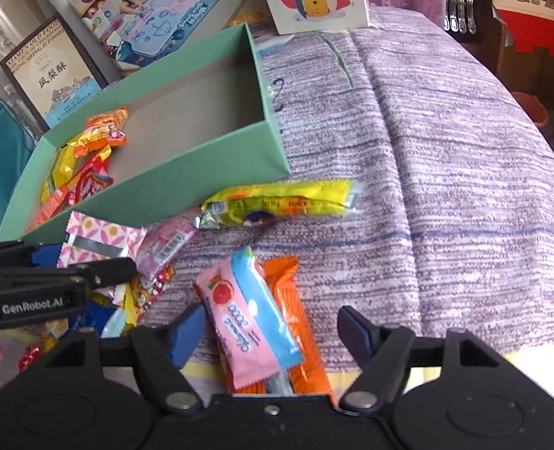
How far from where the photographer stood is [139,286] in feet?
0.703

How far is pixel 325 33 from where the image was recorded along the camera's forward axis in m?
0.366

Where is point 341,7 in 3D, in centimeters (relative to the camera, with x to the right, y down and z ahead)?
(9.1, -30.1, 33.7)

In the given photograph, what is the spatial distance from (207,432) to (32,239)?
12.52 inches

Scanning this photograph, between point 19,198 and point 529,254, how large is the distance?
0.575 metres

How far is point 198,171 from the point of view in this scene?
0.220 meters

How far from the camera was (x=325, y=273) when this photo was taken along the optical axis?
19.1 centimetres

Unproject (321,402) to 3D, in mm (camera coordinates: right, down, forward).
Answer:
(9, 36, 55)

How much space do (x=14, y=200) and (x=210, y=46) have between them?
1.145ft

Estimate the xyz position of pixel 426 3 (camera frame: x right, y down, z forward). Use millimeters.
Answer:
(277, -411, 403)

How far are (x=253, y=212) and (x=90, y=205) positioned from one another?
0.145 m

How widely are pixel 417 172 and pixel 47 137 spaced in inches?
21.04

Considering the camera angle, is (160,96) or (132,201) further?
(160,96)

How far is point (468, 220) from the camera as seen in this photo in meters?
0.181

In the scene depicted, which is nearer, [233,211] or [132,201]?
[233,211]

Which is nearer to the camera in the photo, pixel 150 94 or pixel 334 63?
pixel 334 63

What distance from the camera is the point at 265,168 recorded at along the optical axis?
0.230 meters

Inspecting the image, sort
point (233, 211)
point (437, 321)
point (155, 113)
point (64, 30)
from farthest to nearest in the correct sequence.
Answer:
point (64, 30) → point (155, 113) → point (233, 211) → point (437, 321)

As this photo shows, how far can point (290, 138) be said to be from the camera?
266mm

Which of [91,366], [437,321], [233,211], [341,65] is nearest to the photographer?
[91,366]

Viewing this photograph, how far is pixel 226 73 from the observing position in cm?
36.6

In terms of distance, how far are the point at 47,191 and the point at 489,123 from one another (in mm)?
561

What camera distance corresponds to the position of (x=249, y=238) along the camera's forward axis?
224mm
